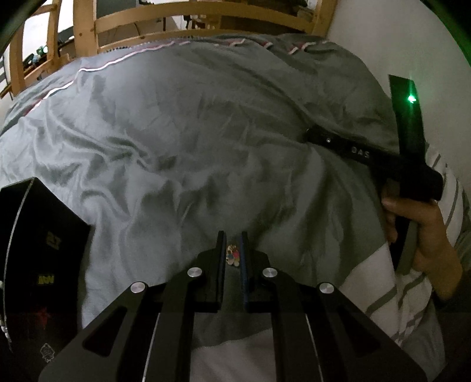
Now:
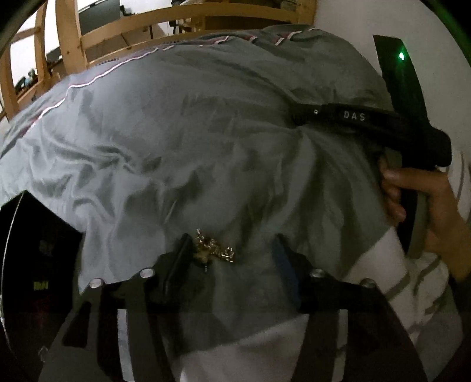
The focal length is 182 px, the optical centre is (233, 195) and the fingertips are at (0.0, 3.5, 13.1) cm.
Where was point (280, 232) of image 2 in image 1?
[288, 241]
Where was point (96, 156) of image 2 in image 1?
[108, 147]
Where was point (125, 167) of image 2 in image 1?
[139, 163]
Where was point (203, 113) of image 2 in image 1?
[219, 117]
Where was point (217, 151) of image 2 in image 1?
[232, 159]
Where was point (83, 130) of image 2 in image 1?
[94, 118]
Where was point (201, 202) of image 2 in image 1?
[216, 207]
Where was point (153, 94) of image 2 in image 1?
[169, 90]
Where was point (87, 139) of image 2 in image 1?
[99, 128]
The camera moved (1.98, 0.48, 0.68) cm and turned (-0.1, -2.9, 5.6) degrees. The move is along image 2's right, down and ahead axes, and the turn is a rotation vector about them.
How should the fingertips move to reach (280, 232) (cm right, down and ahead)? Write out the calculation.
Same point in image 1: (288, 241)
Lens distortion: too large to triangulate
Depth ≈ 13.1 cm
Right of the camera ≈ 3.5 cm
Down from the camera ≈ 2.8 cm
From the fingertips = (right, down, depth) - fingertips = (3.5, 2.8, 13.1) - (0.0, 3.5, 13.1) = (3.5, -0.7, 0.0) cm
If I closed now, would that point be between the fingertips? maybe
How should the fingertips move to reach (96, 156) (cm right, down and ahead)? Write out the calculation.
Same point in image 1: (108, 147)
Lens distortion: too large to triangulate
Depth ≈ 13.8 cm
Right of the camera ≈ -13.4 cm
Down from the camera ≈ -3.8 cm
From the fingertips = (right, down, depth) - fingertips = (-13.4, -3.8, 13.8) - (0.0, 3.5, 13.1) = (-13.4, -7.3, 0.7) cm
If I closed now, would that point be between the fingertips? no
